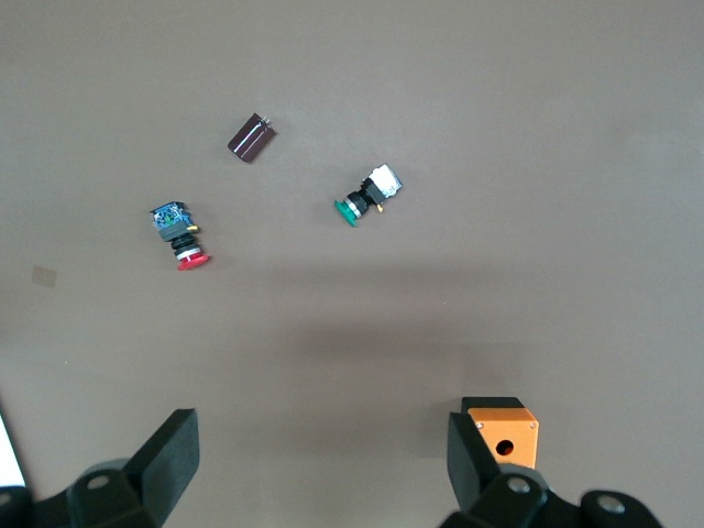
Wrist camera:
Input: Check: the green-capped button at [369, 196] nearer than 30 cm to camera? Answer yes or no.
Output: No
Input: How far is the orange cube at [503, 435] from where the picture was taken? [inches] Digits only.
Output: 20.0
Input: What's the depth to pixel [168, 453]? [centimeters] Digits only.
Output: 12.6
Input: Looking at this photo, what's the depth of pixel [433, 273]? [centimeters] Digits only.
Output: 53.7
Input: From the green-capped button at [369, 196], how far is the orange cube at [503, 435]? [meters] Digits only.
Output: 0.326
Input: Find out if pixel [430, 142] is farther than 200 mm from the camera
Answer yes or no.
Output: Yes
